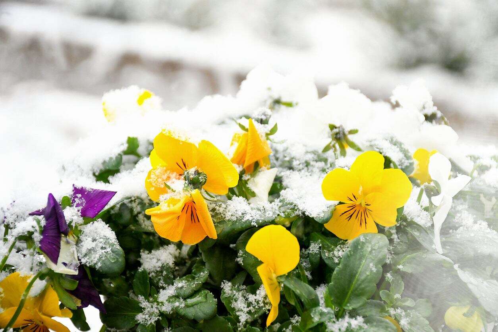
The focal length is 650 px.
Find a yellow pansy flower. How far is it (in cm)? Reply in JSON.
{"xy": [190, 198], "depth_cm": 31.2}
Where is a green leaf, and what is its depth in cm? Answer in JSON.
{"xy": [359, 271], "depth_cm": 30.3}
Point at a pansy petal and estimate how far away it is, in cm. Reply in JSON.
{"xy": [270, 290], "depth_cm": 30.7}
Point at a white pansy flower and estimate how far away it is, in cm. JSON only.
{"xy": [446, 192], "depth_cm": 32.1}
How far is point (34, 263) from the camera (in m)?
0.316
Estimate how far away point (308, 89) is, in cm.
42.7
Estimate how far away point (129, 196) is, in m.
0.349
